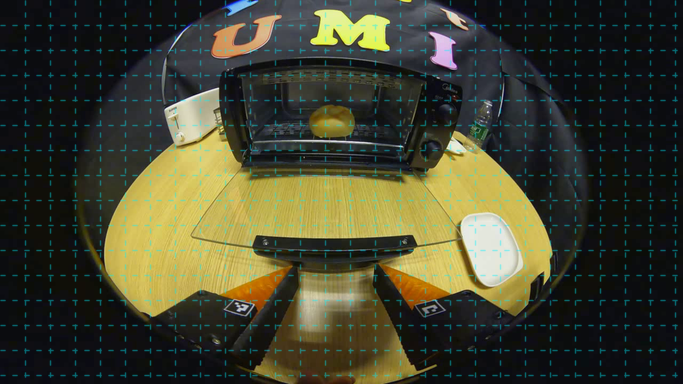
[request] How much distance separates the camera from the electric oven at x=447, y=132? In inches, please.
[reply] 8.0
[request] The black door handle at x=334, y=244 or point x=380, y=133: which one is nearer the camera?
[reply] black door handle at x=334, y=244
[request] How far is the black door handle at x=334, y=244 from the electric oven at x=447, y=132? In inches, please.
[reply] 9.3
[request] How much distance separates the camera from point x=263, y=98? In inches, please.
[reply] 9.0
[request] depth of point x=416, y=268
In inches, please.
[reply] 5.9
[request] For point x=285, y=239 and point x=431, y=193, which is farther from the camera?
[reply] point x=431, y=193
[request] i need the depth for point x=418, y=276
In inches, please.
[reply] 5.7
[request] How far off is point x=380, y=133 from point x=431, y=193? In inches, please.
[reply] 5.6
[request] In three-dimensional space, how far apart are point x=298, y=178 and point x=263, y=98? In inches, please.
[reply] 7.0
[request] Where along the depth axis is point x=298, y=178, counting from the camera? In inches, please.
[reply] 9.6
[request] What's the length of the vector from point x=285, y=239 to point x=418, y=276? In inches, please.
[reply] 5.4
